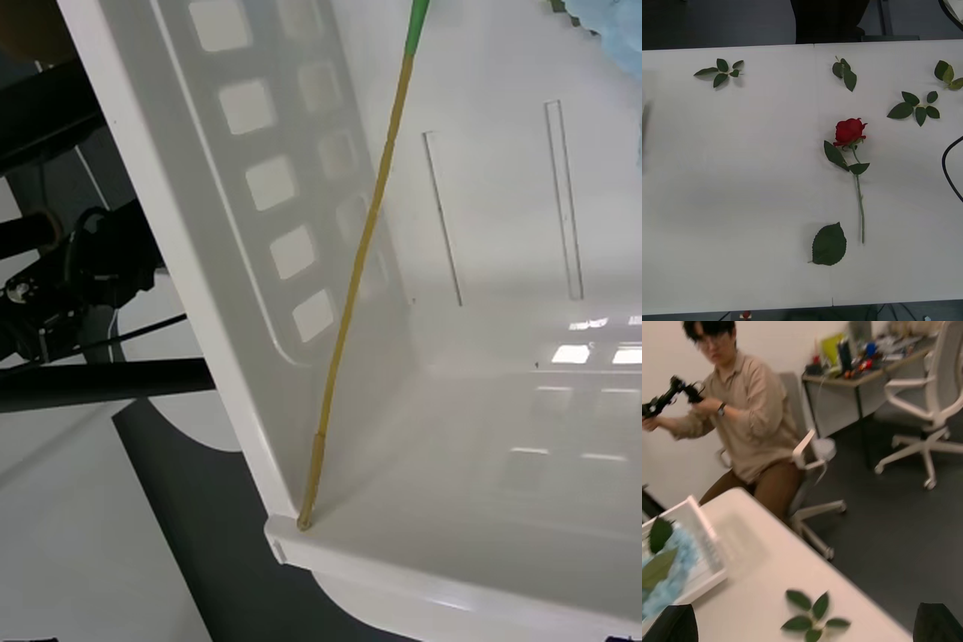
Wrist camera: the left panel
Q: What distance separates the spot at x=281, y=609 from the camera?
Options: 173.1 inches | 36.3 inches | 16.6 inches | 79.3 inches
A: 79.3 inches
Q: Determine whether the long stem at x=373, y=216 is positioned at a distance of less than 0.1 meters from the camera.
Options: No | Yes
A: No
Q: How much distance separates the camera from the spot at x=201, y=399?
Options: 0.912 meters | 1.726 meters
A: 1.726 meters
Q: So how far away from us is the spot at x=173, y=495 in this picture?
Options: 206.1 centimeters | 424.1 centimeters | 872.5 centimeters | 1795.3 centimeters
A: 206.1 centimeters
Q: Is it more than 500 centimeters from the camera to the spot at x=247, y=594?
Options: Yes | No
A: No
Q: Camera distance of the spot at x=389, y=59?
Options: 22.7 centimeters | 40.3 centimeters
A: 22.7 centimeters
